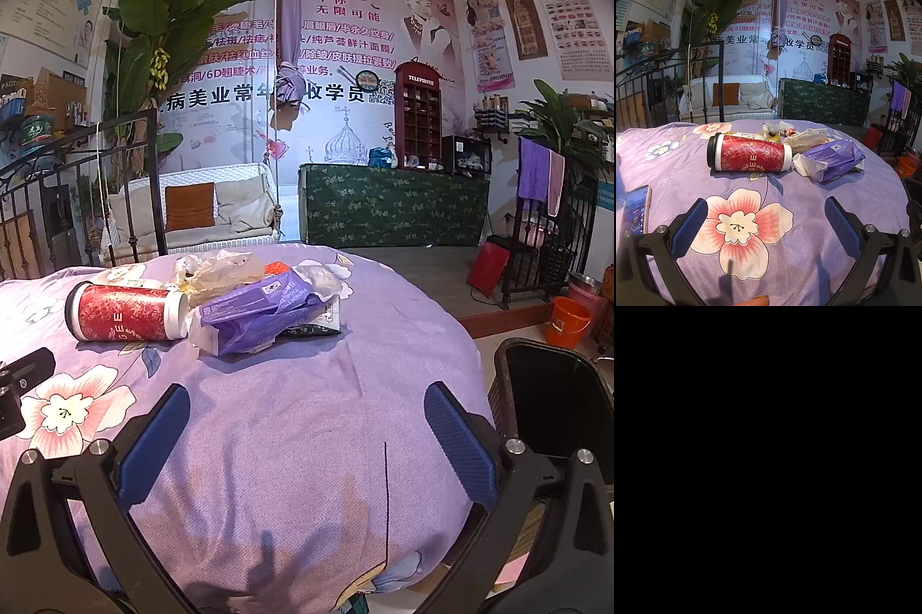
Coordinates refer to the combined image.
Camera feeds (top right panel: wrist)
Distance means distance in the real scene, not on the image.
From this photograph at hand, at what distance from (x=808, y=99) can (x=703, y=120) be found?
1731 millimetres

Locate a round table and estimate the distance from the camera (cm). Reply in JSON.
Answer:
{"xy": [813, 211], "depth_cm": 22.8}

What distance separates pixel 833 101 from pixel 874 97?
106.4cm

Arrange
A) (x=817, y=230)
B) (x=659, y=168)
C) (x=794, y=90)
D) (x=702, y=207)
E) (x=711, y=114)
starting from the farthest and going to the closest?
(x=794, y=90)
(x=711, y=114)
(x=659, y=168)
(x=817, y=230)
(x=702, y=207)

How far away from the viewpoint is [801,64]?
7.743ft

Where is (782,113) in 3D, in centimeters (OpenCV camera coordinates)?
(22.5, -67.8, 241.6)

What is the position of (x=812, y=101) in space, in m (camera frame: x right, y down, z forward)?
(0.747, -0.897, 2.301)

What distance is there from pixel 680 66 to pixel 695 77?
463 millimetres

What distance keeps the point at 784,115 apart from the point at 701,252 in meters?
2.408

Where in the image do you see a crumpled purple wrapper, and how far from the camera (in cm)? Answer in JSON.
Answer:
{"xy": [834, 157], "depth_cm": 29.2}

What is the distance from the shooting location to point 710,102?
175.9cm

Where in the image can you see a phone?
(636, 209)

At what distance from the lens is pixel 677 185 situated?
10.34 inches

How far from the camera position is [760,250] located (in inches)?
6.34

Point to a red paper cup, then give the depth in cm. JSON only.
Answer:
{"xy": [750, 155], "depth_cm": 29.9}

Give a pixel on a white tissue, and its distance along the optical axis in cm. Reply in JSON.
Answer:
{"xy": [805, 165], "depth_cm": 31.5}

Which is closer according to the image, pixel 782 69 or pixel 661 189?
pixel 661 189

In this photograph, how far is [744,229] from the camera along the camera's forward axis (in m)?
0.189

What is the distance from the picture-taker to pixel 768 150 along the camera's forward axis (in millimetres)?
309

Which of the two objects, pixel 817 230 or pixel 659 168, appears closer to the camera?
pixel 817 230

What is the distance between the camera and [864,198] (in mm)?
253

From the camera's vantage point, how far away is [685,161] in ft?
1.151
